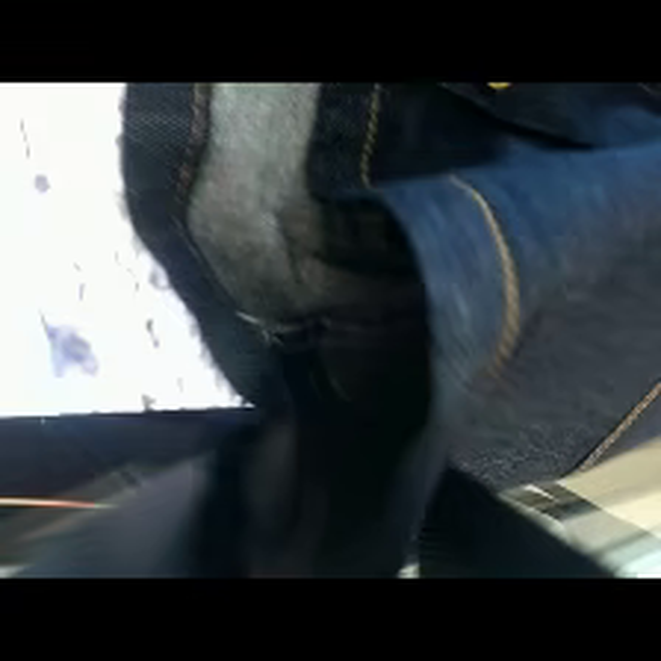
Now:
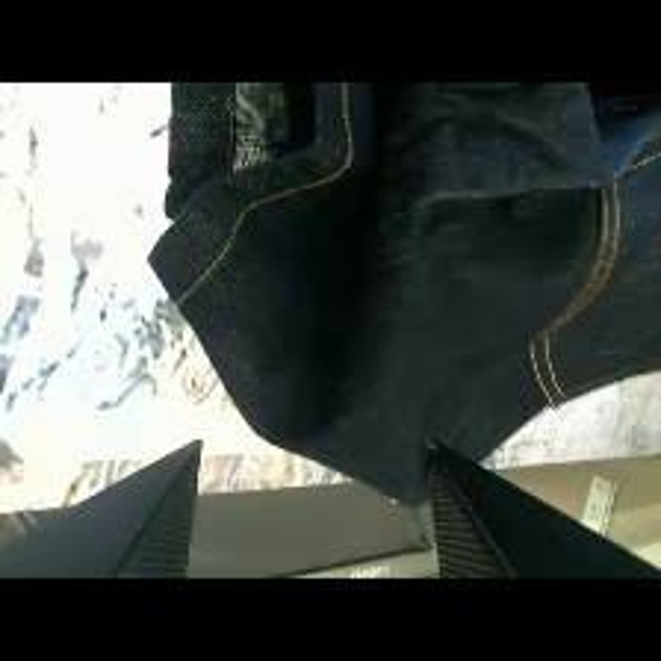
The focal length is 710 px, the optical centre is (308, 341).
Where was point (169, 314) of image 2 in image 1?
moved
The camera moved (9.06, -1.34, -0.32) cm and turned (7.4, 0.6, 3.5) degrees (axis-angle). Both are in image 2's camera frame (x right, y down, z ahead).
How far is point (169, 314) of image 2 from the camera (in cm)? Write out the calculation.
In image 1: it moved, so can't triangulate
Depth by eye ≈ 19.3 cm
